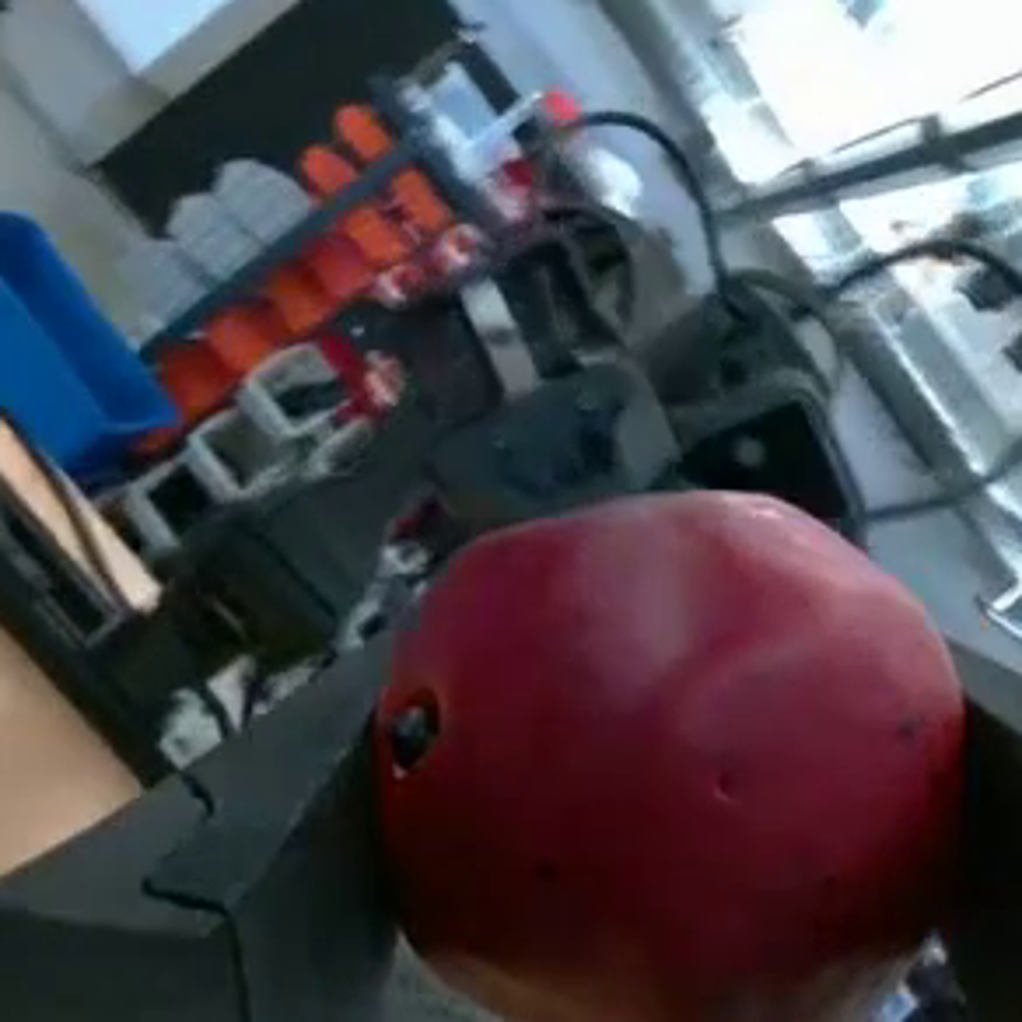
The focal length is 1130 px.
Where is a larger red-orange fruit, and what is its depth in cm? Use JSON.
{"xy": [666, 715], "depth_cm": 7.8}
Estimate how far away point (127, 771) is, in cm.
58.8
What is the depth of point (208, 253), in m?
2.465
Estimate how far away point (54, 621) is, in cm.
58.3
